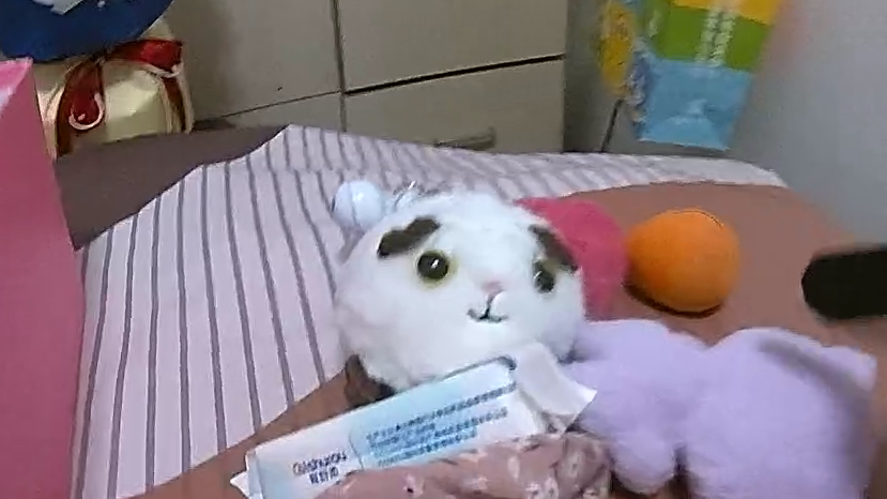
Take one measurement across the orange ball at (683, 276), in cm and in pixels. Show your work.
Actual size ≈ 4.1 cm
Opposite edges: (683, 209), (683, 314)
Size in pixels = 314 − 209 = 105 px
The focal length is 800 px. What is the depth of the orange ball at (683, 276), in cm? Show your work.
Distance = focal length × actual size / size in pixels = 800 × 4.1 / 105 = 31.2 cm
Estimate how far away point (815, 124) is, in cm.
69.2
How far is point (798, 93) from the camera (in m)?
0.701
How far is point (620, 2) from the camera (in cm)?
79.1
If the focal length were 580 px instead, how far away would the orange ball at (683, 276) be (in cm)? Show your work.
Distance = focal length × actual size / size in pixels = 580 × 4.1 / 105 = 22.6 cm
